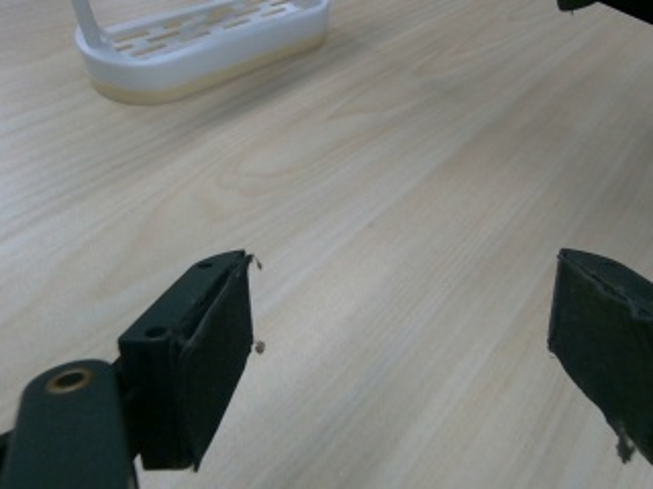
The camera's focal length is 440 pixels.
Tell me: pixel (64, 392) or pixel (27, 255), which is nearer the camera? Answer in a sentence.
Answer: The nearer one is pixel (64, 392).
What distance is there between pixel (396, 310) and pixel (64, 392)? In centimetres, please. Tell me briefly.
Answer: About 14.0 centimetres, straight-line.
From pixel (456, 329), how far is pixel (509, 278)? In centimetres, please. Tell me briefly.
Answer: 4.1 centimetres or so.
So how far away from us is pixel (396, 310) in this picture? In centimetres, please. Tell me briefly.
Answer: Somewhere near 18.6 centimetres.
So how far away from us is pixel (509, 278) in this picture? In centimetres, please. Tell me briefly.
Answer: 20.1 centimetres, roughly.
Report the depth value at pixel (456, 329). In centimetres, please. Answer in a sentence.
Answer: It's roughly 18.3 centimetres from the lens.
